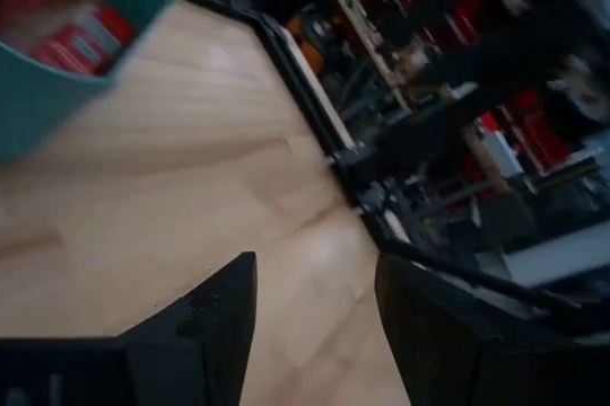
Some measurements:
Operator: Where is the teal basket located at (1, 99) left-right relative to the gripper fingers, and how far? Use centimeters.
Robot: left by 15.8 centimeters
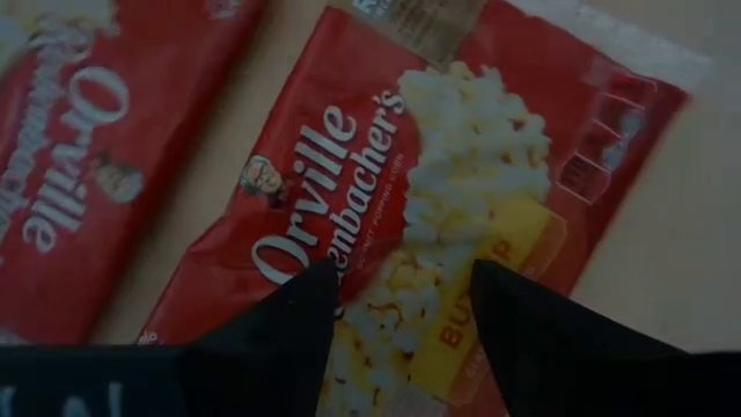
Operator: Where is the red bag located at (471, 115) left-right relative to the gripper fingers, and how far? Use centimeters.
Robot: right by 1.8 centimeters
